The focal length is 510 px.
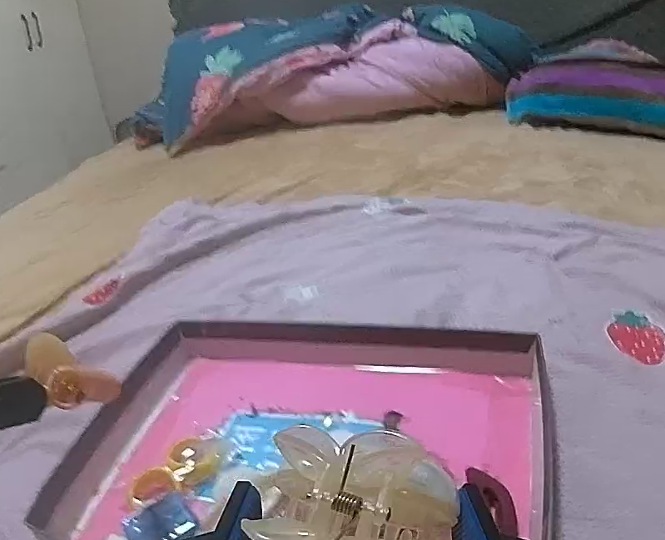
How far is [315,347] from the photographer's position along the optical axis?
1.317ft

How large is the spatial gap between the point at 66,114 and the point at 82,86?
0.679 ft

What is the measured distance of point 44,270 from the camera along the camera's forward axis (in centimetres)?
76.7

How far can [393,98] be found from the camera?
1.214 meters

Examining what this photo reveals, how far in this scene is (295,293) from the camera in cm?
50.0

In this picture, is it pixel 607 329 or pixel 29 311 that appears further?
pixel 29 311

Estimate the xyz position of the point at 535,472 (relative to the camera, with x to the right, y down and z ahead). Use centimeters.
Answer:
(12.0, 11.5, 26.5)

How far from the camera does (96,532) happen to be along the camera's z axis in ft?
0.919

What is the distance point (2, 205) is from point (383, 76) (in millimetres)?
1930

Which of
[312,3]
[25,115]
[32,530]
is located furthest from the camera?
[25,115]

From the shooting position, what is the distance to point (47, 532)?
262 mm

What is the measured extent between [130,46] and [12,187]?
0.950 m

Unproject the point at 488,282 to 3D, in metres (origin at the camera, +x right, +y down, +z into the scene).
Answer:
(0.148, 0.009, 0.473)

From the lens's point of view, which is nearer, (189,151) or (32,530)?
(32,530)

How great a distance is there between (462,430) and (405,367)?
76 millimetres

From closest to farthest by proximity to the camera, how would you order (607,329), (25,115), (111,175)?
1. (607,329)
2. (111,175)
3. (25,115)

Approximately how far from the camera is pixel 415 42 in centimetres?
120.4

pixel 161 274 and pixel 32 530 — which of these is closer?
pixel 32 530

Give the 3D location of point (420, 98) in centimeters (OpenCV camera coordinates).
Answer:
(21.2, -43.6, 122.0)

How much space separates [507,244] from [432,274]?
0.104 metres

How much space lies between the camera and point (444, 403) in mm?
343

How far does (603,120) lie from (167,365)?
0.986 metres

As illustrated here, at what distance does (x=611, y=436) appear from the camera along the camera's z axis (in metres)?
0.284
